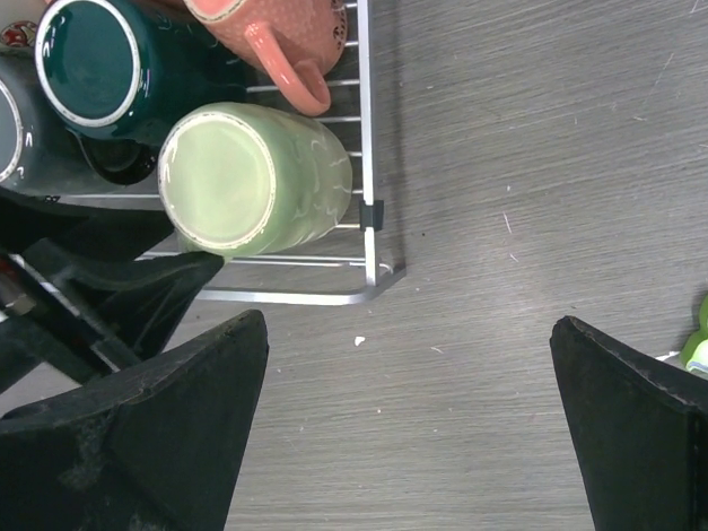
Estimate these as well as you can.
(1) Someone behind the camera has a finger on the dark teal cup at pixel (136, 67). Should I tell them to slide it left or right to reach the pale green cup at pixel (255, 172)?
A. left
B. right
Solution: B
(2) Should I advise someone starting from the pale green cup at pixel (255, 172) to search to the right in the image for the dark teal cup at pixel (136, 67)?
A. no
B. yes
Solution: A
